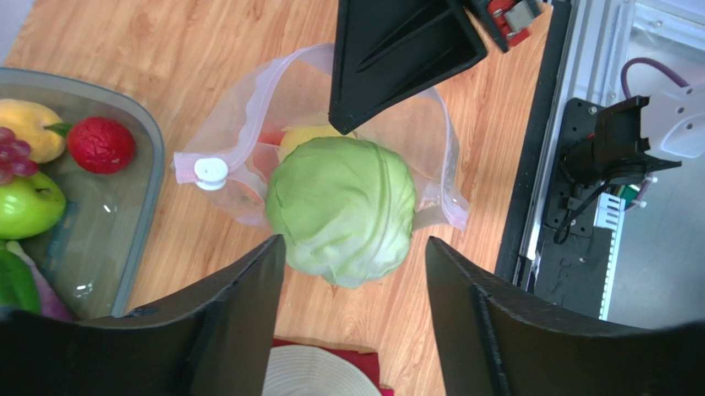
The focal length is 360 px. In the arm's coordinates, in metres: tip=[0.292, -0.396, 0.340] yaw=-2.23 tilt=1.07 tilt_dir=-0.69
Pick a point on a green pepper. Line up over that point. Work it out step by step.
Green pepper: pixel (18, 286)
Where the gripper would land: (341, 263)
Gap right in the picture ≈ -0.338 m
Gap up in the picture ≈ -0.031 m
Picture right, in the arm's axes = (cos(yaw), sin(yaw)) = (cos(-2.23), sin(-2.23)) = (-0.612, -0.790)
Picture up, in the arm's axes = (-sin(yaw), cos(yaw)) = (0.790, -0.612)
Move = gap right · picture right + gap up · picture up = -0.338 · (-0.612, -0.790) + (-0.031) · (0.790, -0.612) = (0.182, 0.286) m
Target = tip + move = (0.292, -0.396) + (0.182, 0.286) = (0.474, -0.110) m
Distance to move = √(0.182² + 0.286²) = 0.339 m
Already lined up (within 0.02 m)? 0.339 ≥ 0.02, so no
